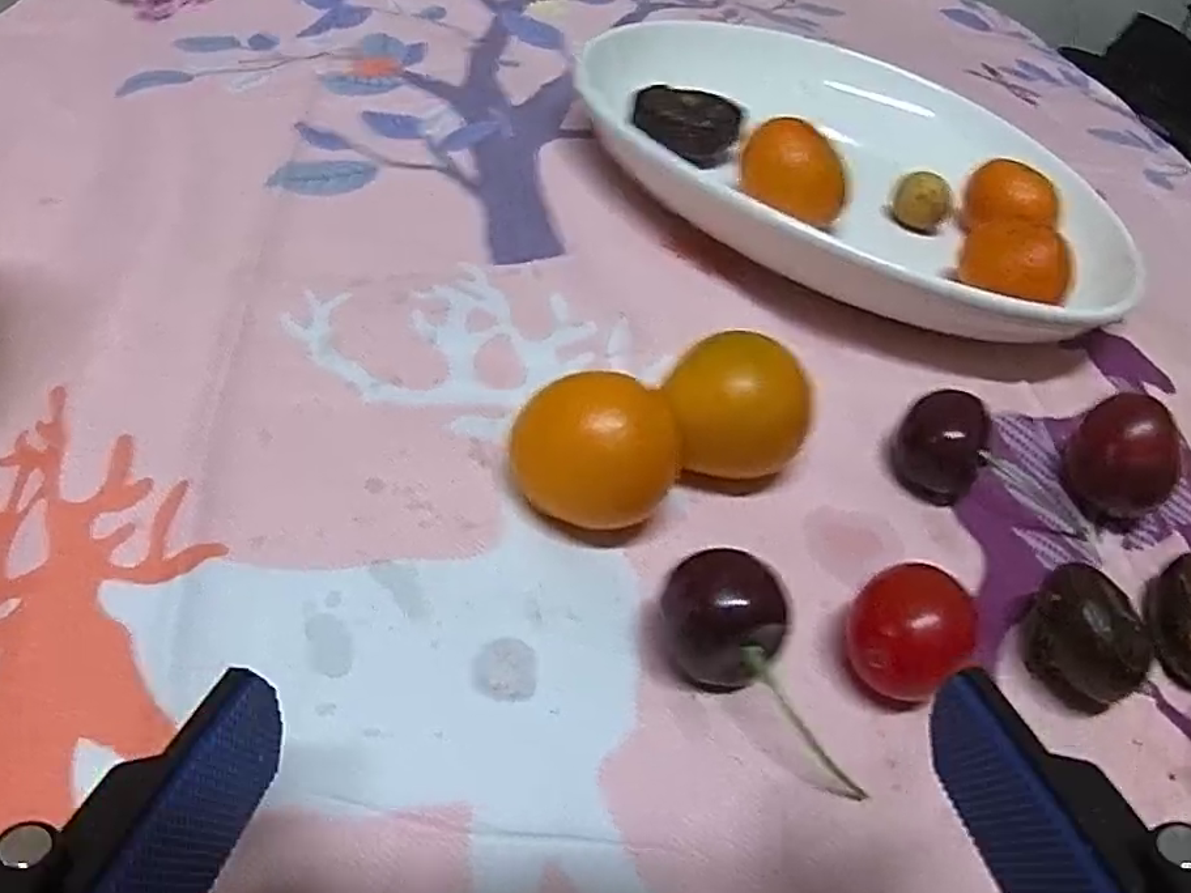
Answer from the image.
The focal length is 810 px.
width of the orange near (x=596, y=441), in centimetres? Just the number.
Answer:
3.6
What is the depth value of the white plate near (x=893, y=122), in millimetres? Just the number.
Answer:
379
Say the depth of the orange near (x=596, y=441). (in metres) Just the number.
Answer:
0.166
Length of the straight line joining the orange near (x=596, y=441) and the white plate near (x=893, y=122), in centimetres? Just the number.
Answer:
31.5
